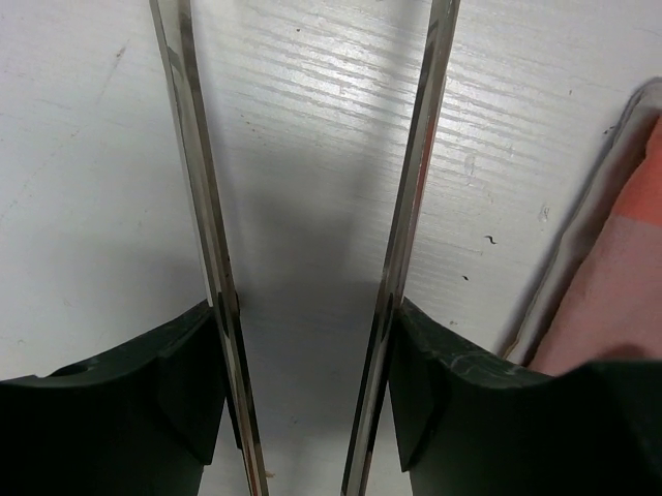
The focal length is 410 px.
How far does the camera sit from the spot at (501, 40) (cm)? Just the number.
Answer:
13.0
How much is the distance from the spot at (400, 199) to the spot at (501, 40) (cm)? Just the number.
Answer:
6.0
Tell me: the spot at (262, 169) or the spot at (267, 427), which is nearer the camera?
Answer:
spot at (262, 169)
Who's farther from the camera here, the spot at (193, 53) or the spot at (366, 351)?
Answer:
spot at (366, 351)
